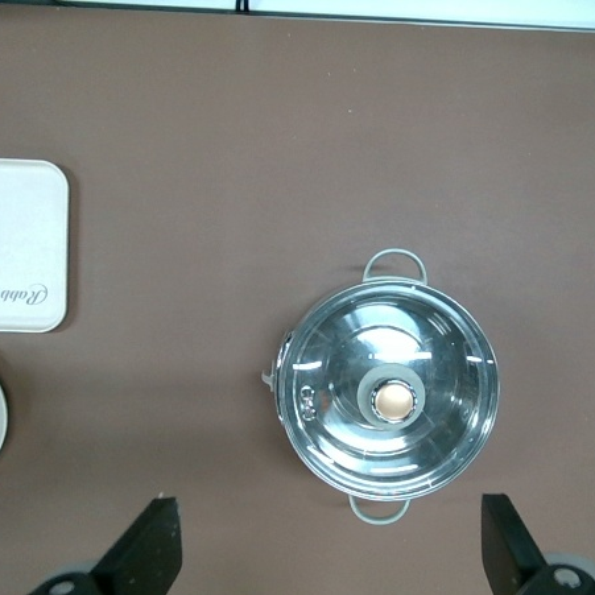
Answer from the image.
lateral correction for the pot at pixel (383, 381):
right
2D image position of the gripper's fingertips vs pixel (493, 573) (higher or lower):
higher
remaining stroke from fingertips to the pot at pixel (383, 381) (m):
0.35
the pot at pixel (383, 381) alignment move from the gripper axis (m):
right 0.03, then down 0.04
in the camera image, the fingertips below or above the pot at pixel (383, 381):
below
